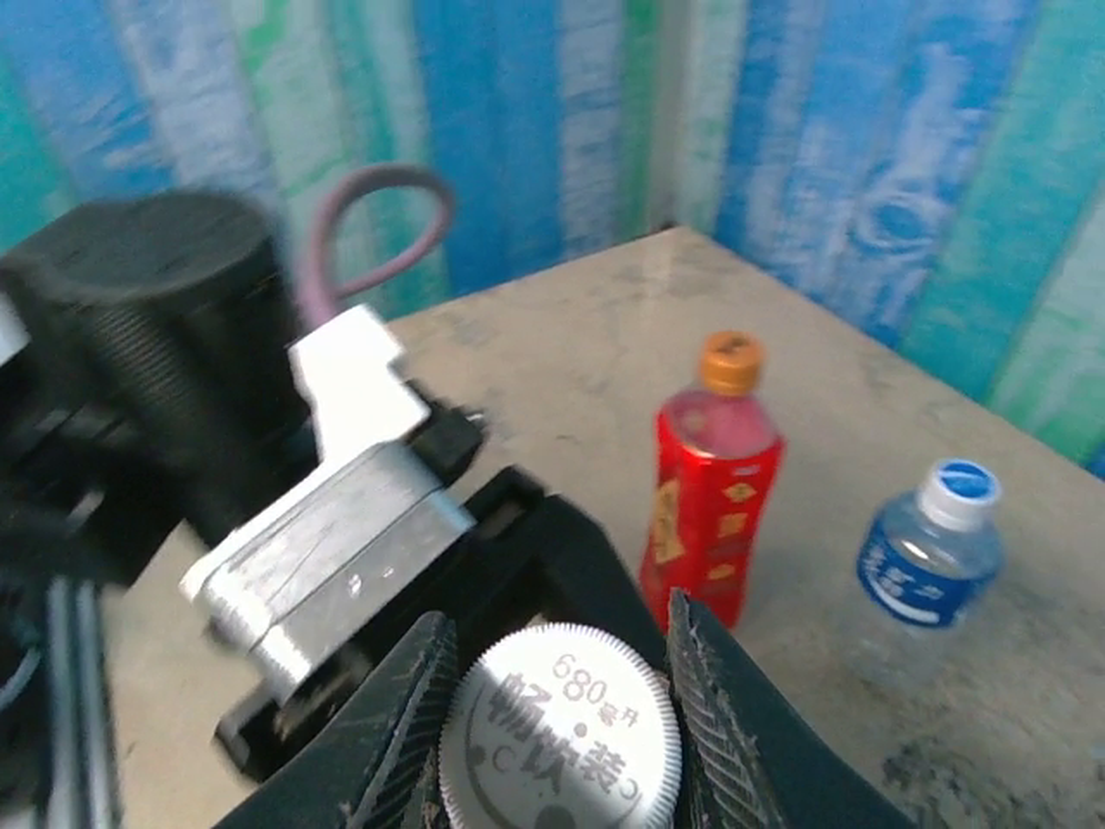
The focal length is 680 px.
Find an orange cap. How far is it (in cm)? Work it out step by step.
Position in the image: (731, 353)
Edges: (723, 394), (738, 332)
Size in the image = sqrt((738 - 723)^2 + (394 - 332)^2) = 64 px
Physical size: about 3.1 cm
Depth = focal length * physical size / size in the image = 680 * 3.1 / 64 = 32.9 cm
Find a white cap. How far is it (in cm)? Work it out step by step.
Position in the image: (561, 733)
Edges: (446, 726), (675, 726)
Size in the image = 675 - 446 = 229 px
Physical size: about 2.8 cm
Depth = focal length * physical size / size in the image = 680 * 2.8 / 229 = 8.3 cm
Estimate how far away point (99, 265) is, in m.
0.161
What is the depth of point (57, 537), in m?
0.199
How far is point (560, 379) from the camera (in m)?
0.649
